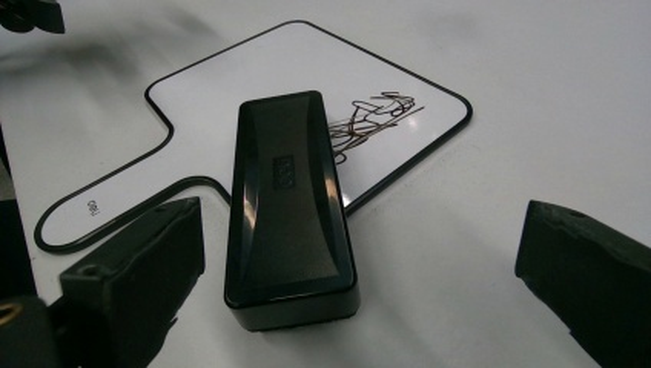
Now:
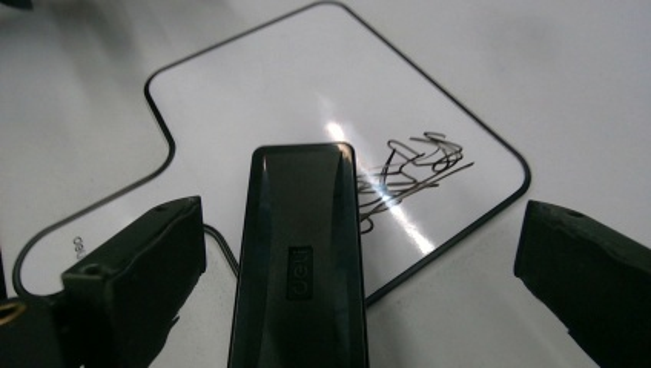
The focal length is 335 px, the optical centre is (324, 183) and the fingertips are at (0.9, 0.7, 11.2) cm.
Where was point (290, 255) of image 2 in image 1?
[275, 163]
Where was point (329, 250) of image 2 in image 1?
[307, 155]
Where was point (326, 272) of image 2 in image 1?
[305, 168]
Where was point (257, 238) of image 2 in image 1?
[246, 155]
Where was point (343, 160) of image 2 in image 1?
[312, 100]
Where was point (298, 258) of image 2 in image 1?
[282, 164]
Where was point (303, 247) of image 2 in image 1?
[285, 156]
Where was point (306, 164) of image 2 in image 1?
[282, 107]
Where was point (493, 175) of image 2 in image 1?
[441, 112]
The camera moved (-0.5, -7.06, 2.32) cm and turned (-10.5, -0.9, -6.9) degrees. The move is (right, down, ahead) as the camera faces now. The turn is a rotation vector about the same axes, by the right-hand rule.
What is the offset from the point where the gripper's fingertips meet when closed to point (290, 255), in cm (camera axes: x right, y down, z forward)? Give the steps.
In image 1: (275, 163)
Lens distortion: small
With the camera's turn undone = (275, 163) rotated by (10.5, 0.9, 6.9) degrees = (286, 95)
Shift in y = 95 - 255 = -160 px
Pixels from centre = 95 - 183 = -88 px
Depth = (focal length × move down - pixels from centre × move ahead) / shift = (335 × (-7.06) - (-88) × 2.32) / (-160) = (-2365.1 - (-204.16)) / (-160) = -2160.94 / (-160) = 13.5 cm
Right of the camera = (x - centre x) × depth / focal length = (290 - 324) × 13.5 / 335 = -1.4 cm
Down from the camera = (y - centre y) × depth / focal length = (255 - 183) × 13.5 / 335 = 2.9 cm
Offset = (right, down, depth) - fingertips = (-1.4, 2.9, 13.5) - (0.9, 0.7, 11.2) = (-2.3, 2.2, 2.3) cm
Is that point where the fingertips would close? no
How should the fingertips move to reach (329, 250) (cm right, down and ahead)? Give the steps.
In image 1: (307, 155)
Lens distortion: small
With the camera's turn undone = (307, 155) rotated by (10.5, 0.9, 6.9) degrees = (319, 90)
Shift in y = 90 - 250 = -160 px
Pixels from centre = 90 - 183 = -93 px
Depth = (focal length × move down - pixels from centre × move ahead) / shift = (335 × (-7.06) - (-93) × 2.32) / (-160) = (-2365.1 - (-215.76)) / (-160) = -2149.34 / (-160) = 13.4 cm
Right of the camera = (x - centre x) × depth / focal length = (329 - 324) × 13.4 / 335 = 0.2 cm
Down from the camera = (y - centre y) × depth / focal length = (250 - 183) × 13.4 / 335 = 2.7 cm
Offset = (right, down, depth) - fingertips = (0.2, 2.7, 13.4) - (0.9, 0.7, 11.2) = (-0.7, 2.0, 2.2) cm
Is that point where the fingertips would close? no
